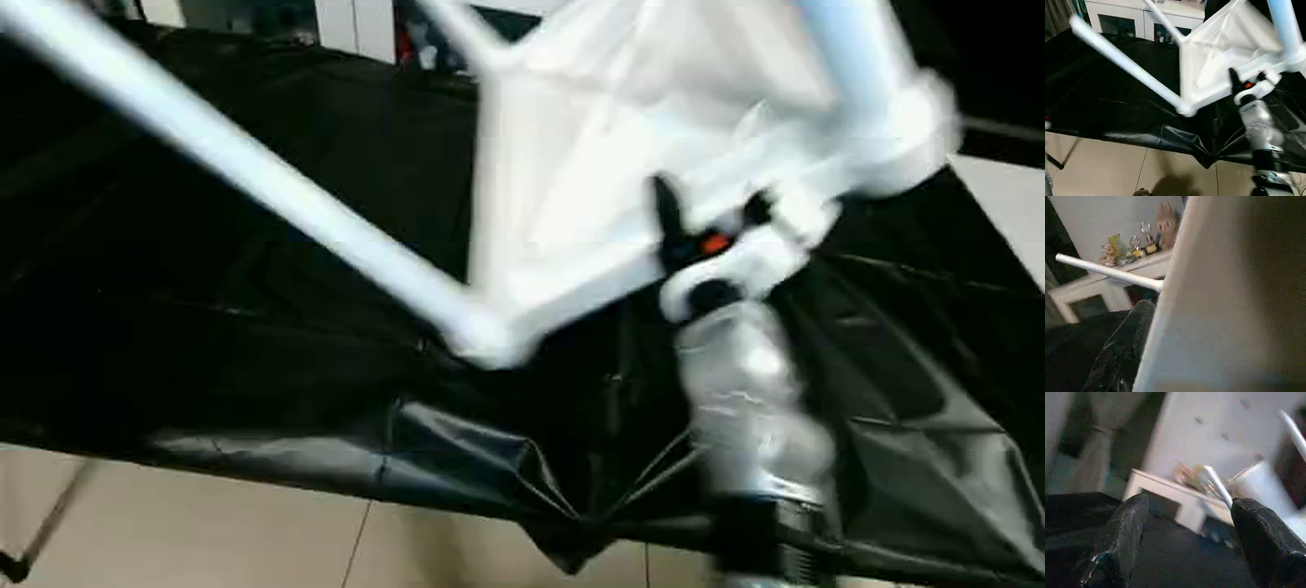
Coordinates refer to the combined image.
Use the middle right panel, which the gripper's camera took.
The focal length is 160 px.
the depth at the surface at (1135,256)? Approx. 32.9 in.
